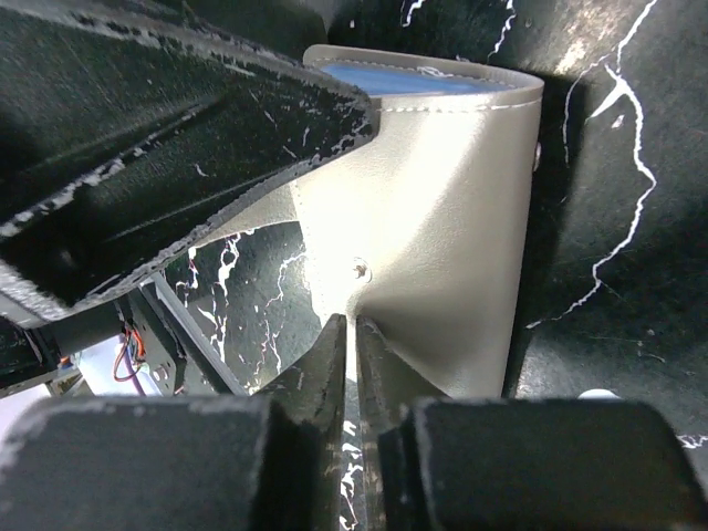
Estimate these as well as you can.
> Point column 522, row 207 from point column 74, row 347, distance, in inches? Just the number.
14.7
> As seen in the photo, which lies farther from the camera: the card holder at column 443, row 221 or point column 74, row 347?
point column 74, row 347
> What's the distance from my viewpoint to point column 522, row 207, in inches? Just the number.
4.0
